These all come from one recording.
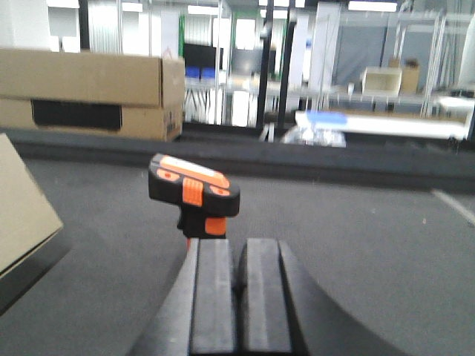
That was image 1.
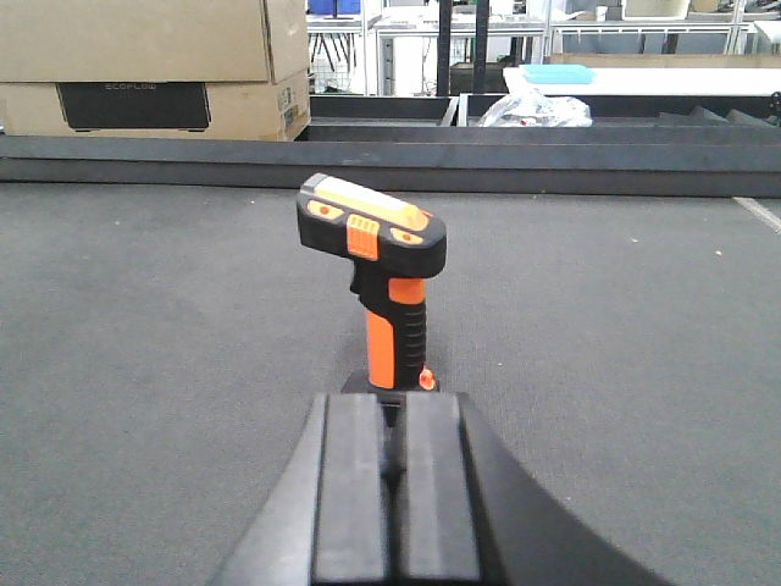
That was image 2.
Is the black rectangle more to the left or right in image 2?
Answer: left
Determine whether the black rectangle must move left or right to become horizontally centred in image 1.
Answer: right
